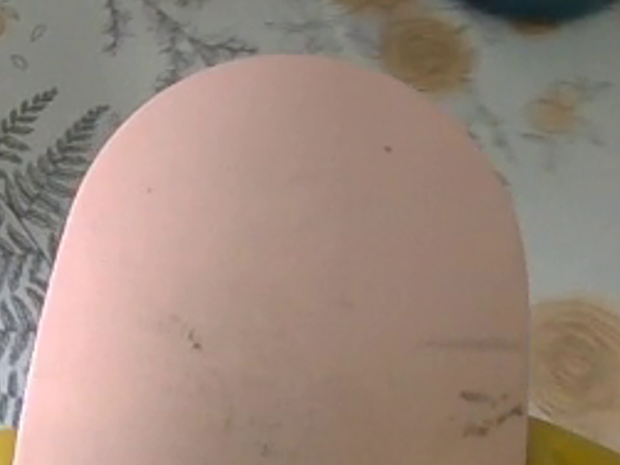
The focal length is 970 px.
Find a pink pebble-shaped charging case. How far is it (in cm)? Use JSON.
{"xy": [270, 453], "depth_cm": 7.3}
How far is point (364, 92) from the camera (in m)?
0.09
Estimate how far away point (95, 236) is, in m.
0.08
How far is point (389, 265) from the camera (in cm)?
7.9
